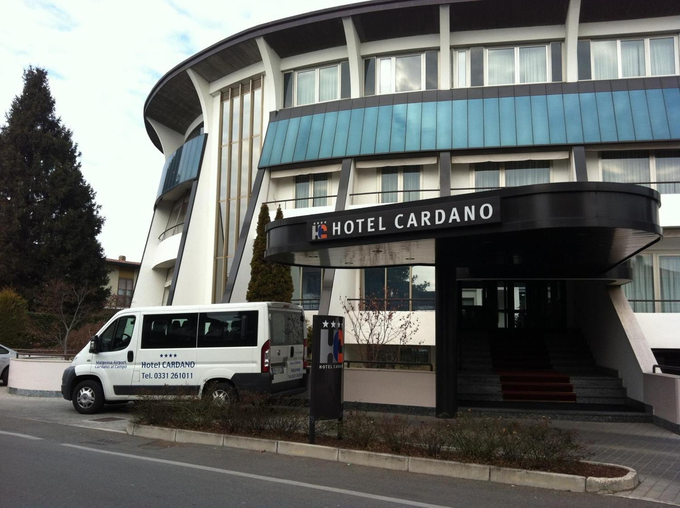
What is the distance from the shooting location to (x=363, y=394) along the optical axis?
13336 millimetres

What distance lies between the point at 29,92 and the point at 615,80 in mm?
34702

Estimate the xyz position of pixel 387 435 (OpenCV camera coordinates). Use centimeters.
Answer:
(66, 251, 821)

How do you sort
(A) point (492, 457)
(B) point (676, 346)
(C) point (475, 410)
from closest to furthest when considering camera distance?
(A) point (492, 457)
(C) point (475, 410)
(B) point (676, 346)

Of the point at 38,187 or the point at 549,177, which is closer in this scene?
the point at 549,177

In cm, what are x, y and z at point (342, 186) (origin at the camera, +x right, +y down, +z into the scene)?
(9, -233, 2033)

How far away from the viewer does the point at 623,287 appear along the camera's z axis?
64.1 ft

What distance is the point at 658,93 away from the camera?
63.5ft

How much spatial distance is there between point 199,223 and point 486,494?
20.7 meters

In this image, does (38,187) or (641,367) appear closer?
(641,367)

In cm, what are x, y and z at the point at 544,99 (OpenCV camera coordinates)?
(688, -518, 1988)

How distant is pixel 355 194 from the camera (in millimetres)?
21109

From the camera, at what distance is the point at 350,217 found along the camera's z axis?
1121cm

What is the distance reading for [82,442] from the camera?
9594 mm

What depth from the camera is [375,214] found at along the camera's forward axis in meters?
10.9

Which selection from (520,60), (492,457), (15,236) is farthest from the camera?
(15,236)

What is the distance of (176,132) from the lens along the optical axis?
32.3 metres

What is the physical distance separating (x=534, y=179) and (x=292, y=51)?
416 inches

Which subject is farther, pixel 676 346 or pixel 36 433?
pixel 676 346

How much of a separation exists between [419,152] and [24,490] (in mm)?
16366

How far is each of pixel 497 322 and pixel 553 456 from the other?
13630 millimetres

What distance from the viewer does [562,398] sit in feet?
46.5

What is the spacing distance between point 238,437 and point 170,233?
76.1ft
